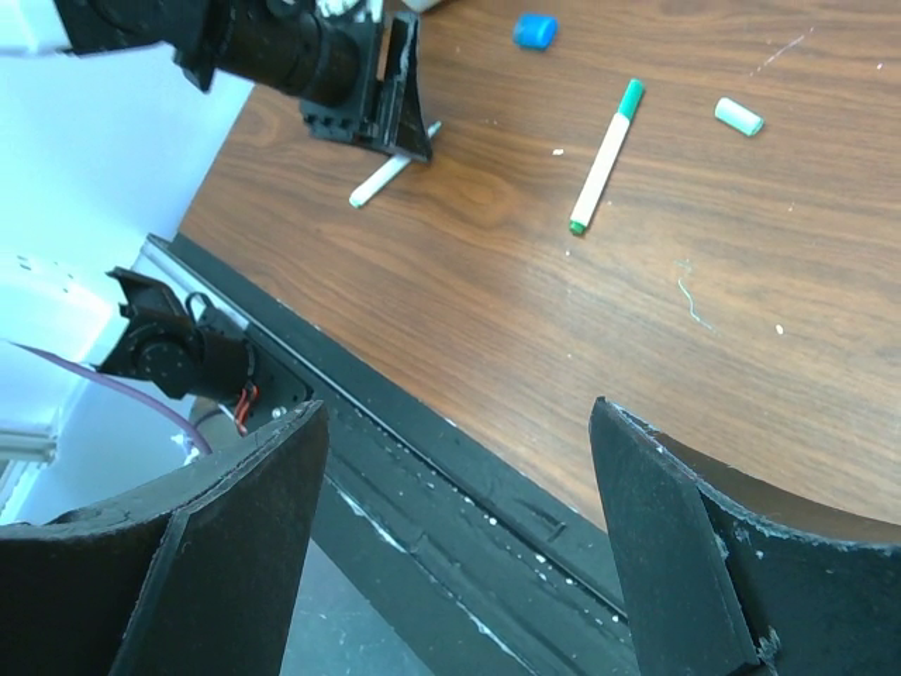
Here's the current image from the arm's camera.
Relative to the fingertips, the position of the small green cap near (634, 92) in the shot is higher.
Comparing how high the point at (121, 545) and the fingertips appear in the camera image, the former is lower.
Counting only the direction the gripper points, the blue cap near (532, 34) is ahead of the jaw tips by 42 centimetres.
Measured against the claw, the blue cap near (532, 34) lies right.
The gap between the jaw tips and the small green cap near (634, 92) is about 35 centimetres.
